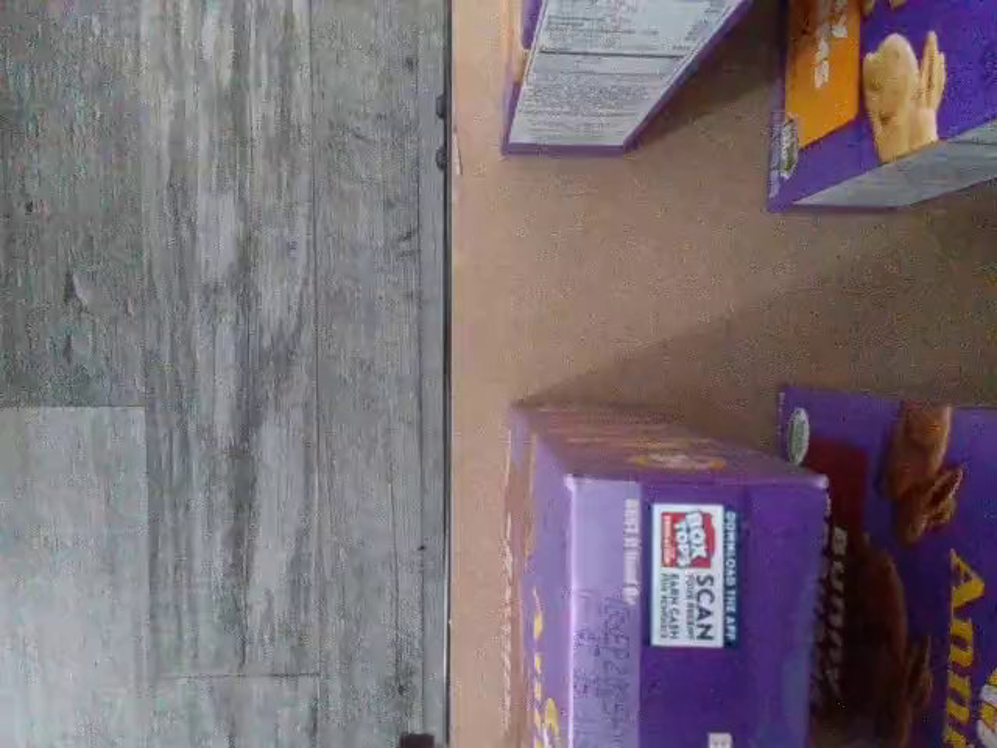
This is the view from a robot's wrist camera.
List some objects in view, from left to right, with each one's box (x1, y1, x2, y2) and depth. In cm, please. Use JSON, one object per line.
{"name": "purple cracker box", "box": [503, 0, 748, 154], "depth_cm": 25.5}
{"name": "purple cracker box", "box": [505, 408, 827, 748], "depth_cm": 16.6}
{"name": "purple cracker box", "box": [768, 0, 997, 210], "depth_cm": 27.0}
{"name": "purple cracker box", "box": [780, 388, 997, 748], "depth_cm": 25.7}

